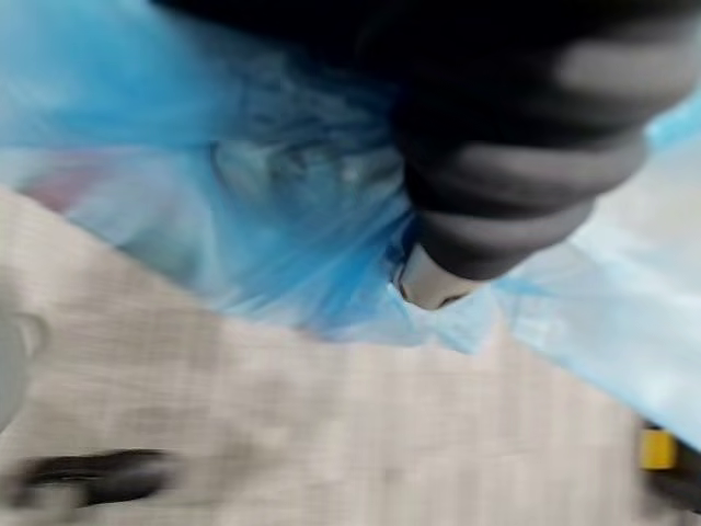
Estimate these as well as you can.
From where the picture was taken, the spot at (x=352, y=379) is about 656 millimeters away.
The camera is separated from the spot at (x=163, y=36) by 73 millimeters.
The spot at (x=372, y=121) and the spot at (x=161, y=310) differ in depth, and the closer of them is the spot at (x=372, y=121).
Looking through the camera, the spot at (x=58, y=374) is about 456 millimeters away.
